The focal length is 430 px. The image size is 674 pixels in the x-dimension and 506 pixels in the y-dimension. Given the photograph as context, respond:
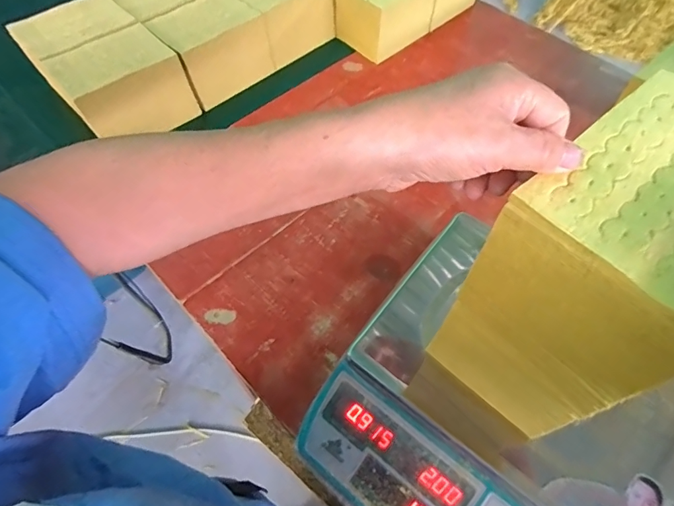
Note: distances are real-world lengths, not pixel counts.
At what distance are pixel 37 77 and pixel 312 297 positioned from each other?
62.6cm

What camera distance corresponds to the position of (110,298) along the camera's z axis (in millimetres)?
1415

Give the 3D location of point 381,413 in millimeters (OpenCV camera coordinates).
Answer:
(43, 153, 416)

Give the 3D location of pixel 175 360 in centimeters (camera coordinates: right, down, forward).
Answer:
(-49.9, 32.9, 134.6)

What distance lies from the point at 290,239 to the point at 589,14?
99.00 inches

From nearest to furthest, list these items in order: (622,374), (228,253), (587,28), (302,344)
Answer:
1. (622,374)
2. (302,344)
3. (228,253)
4. (587,28)

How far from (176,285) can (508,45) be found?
2.595ft

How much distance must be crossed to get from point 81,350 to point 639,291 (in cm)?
31.4

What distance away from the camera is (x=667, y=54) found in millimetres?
668

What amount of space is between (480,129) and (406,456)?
1.039ft

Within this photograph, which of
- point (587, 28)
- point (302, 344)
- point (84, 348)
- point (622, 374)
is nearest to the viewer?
point (622, 374)

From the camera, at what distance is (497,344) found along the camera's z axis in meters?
0.33

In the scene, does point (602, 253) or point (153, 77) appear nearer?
point (602, 253)

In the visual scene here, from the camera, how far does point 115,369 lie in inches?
50.03

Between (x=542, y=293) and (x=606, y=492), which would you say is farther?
(x=606, y=492)

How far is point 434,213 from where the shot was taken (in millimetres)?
620

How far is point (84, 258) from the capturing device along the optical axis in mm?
260

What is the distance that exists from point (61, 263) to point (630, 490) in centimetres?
45.8

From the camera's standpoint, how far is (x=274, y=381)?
1.656 feet

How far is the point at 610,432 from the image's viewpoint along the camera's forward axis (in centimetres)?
41.2

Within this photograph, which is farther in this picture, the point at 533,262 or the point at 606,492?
the point at 606,492

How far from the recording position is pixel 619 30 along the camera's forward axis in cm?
219.9

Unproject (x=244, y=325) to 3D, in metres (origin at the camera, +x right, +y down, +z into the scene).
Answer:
(-0.114, 0.089, 0.532)
